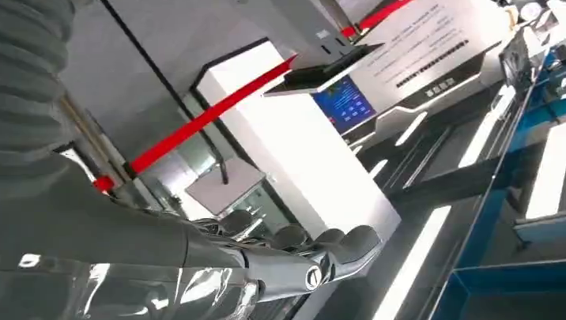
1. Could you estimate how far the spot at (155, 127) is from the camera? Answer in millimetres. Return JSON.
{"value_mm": 4220}
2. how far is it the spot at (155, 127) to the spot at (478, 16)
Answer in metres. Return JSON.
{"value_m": 6.072}
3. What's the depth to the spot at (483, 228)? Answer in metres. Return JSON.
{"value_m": 2.554}
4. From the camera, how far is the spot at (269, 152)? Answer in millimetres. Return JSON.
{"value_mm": 3551}
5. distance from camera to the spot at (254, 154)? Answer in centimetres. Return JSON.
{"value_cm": 375.7}
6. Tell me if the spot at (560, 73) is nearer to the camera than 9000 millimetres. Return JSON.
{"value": true}
